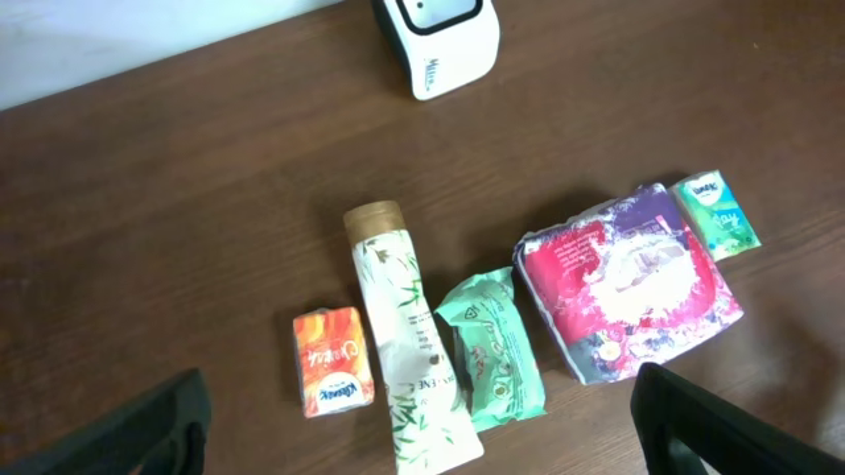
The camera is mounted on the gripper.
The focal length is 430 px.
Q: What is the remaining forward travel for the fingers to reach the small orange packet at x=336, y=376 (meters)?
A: About 0.178 m, forward only.
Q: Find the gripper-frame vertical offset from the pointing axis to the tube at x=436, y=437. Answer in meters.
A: In the gripper's own frame, the vertical correction needed to align with the tube at x=436, y=437 is 0.192 m down.
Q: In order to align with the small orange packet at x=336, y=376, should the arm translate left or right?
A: Easy: left.
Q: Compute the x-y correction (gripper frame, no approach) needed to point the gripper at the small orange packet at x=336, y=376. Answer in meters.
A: To center the small orange packet at x=336, y=376 on the tool axis, the gripper moves 0.067 m left and 0.168 m down.
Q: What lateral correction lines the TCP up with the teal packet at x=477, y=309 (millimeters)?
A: Close to 40 mm right.
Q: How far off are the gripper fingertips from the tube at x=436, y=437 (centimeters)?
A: The fingertips are 24.0 cm from the tube at x=436, y=437.
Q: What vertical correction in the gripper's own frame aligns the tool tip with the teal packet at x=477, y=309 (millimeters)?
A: In gripper coordinates, the vertical correction needed to align with the teal packet at x=477, y=309 is 115 mm down.
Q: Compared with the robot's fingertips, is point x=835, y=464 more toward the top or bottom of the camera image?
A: Point x=835, y=464 is nearer the bottom of the camera image than the robot's fingertips.
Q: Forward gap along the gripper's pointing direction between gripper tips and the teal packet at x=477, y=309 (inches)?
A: 7.6 in or so.
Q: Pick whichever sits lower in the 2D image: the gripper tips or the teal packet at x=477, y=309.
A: In the 2D image, the gripper tips appear lower than the teal packet at x=477, y=309.
